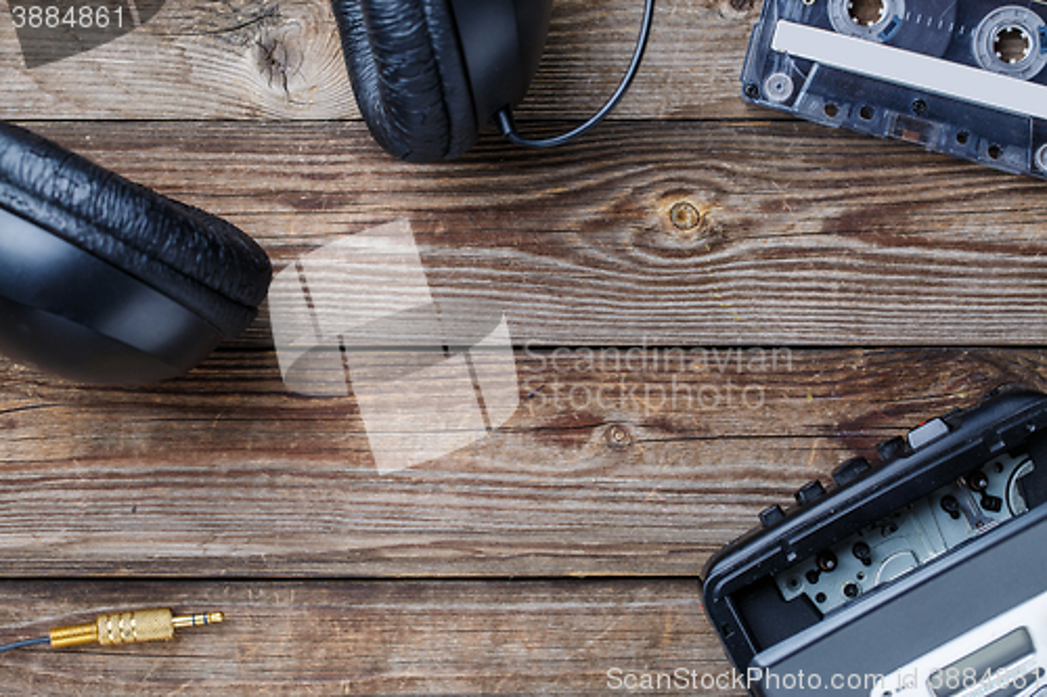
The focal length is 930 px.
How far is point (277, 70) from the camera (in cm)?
27.3
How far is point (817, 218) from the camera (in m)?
0.273
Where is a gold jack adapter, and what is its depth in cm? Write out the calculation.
Position in the image: (128, 628)
Edge pixels: (51, 637), (225, 616)
Span in the image = sqrt((225 - 51)^2 + (637 - 616)^2) = 175 px
Actual span ≈ 5.0 cm
Distance = focal length * actual span / span in the image = 930 * 5.0 / 175 = 26.6 cm
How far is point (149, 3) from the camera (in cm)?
27.5
